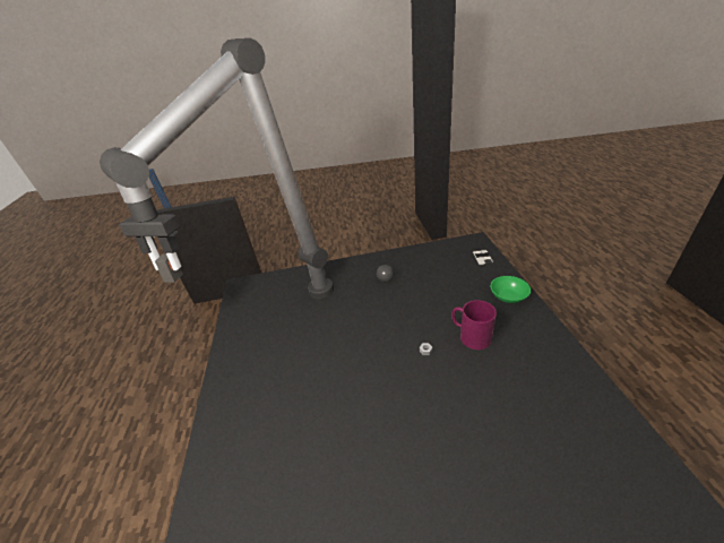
1. What's nearer the camera in this picture, the mug at <476, 330> or the bowl at <510, 289>?
Of the mug at <476, 330> and the bowl at <510, 289>, the shallower in depth is the mug.
2. If I'm looking through this camera, how far away is the block at <166, 269> in metres?
Seen from the camera, the block at <166, 269> lies at a depth of 0.878 m.
3. Let me know the depth of the spot at pixel <487, 437>. (in metres)
From where the picture was taken, the spot at pixel <487, 437> is about 0.848 m away.
4. What distance separates the spot at pixel <648, 515> from the camera in metres?
From the look of it, the spot at pixel <648, 515> is 0.695 m from the camera.
5. Given 0.8 m, is the spot at pixel <295, 208> nearer the camera than that?
no
6. From the viewpoint of this shot, is the spot at pixel <688, 496> under 1.5 m away?
yes
7. How far would I have to move to get from the spot at pixel <493, 319> to the bowl at <510, 289> in a straight line in metres?
The spot at pixel <493, 319> and the bowl at <510, 289> sit about 0.294 m from each other.
8. Guess how far the spot at pixel <680, 520> is from the lens. (in metres)
The spot at pixel <680, 520> sits 0.682 m from the camera.
